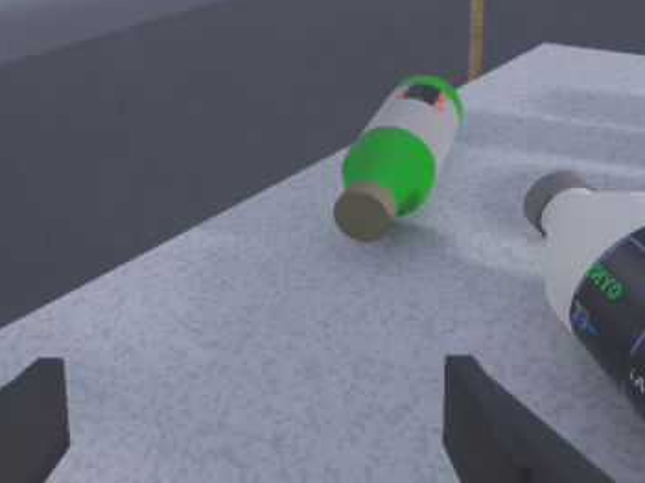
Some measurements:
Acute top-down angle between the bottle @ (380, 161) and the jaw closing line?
66°

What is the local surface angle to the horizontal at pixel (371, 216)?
90°

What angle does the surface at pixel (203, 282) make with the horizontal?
0°

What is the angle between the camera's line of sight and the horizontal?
34°

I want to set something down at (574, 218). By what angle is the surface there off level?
49°

